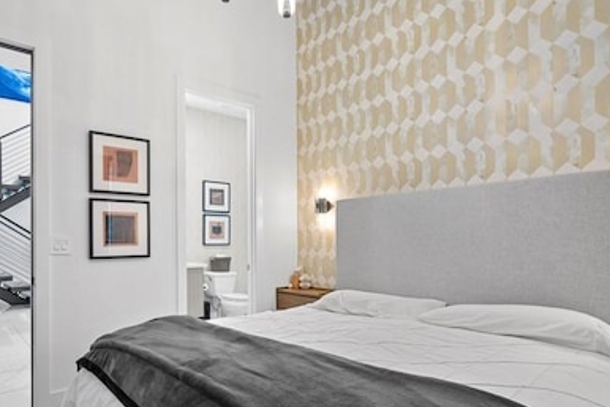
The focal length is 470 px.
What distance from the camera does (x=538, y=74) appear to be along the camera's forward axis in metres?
3.03

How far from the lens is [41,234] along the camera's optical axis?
2.88m

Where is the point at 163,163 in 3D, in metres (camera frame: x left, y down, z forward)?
(1.09, -0.30, 3.55)

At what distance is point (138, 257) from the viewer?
3.36 meters

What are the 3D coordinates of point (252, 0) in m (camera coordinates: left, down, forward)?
(0.49, -1.81, 4.32)

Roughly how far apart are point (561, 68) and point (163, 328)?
2714 mm

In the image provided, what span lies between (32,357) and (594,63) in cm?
377

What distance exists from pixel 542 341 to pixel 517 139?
4.45 ft

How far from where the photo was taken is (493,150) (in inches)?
126

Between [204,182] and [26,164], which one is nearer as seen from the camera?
[204,182]

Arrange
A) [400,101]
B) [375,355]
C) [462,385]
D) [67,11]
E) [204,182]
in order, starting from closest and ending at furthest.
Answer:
[462,385] → [375,355] → [67,11] → [400,101] → [204,182]

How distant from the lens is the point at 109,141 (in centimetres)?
325

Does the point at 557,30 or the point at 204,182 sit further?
the point at 204,182

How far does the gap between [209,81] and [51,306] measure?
2.14m

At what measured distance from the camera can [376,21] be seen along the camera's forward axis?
399 centimetres

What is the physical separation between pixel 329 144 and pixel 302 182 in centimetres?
48

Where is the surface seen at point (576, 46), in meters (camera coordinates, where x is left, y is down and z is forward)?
(-1.56, -0.90, 2.88)

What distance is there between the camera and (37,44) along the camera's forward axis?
117 inches

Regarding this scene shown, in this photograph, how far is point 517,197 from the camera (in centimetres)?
291

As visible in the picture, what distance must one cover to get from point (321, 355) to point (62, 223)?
2.09 metres

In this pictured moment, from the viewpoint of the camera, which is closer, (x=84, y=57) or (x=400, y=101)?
(x=84, y=57)

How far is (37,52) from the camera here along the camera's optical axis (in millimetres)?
2979

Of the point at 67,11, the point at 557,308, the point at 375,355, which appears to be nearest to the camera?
the point at 375,355
